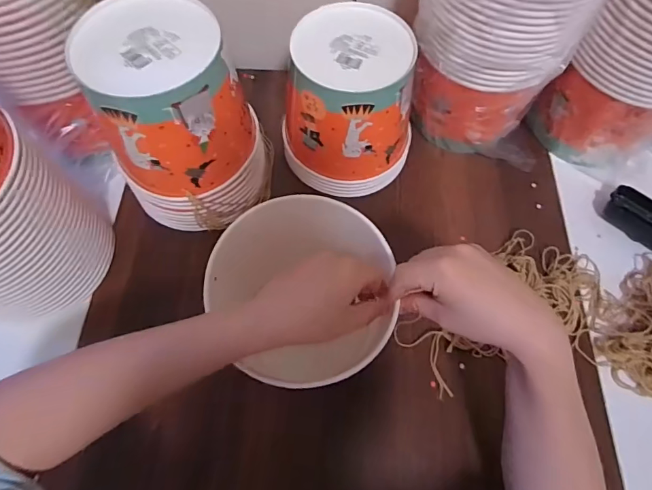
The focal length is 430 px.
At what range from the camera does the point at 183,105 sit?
36.6 cm

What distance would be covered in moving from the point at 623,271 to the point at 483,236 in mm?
171

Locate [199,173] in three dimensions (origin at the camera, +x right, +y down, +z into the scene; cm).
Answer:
(-12.6, -7.1, 43.2)

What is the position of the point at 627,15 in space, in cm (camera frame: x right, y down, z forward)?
(28.0, -21.3, 38.7)

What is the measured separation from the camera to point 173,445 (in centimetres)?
43.4

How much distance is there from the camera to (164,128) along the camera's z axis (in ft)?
1.235

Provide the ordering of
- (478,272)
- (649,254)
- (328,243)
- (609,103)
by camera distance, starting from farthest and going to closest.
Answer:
(649,254)
(609,103)
(328,243)
(478,272)

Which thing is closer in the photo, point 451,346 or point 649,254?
point 451,346

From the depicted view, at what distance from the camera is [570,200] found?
0.549 m

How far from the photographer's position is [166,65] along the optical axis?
36.9 cm

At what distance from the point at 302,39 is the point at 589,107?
334mm

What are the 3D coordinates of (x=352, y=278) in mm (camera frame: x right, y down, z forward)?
(20, 24, 321)

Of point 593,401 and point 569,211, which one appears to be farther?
point 569,211

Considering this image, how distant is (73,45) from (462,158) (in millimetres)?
449

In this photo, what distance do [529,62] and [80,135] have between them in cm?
49.3

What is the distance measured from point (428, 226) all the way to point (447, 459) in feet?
0.835

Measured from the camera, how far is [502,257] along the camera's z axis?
1.673ft

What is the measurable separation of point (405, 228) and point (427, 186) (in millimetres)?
68

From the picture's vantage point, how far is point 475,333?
306 mm

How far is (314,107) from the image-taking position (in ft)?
1.440

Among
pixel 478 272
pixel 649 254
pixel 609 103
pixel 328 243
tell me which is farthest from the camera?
pixel 649 254

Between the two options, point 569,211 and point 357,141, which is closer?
point 357,141

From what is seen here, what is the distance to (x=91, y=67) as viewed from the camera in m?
0.364
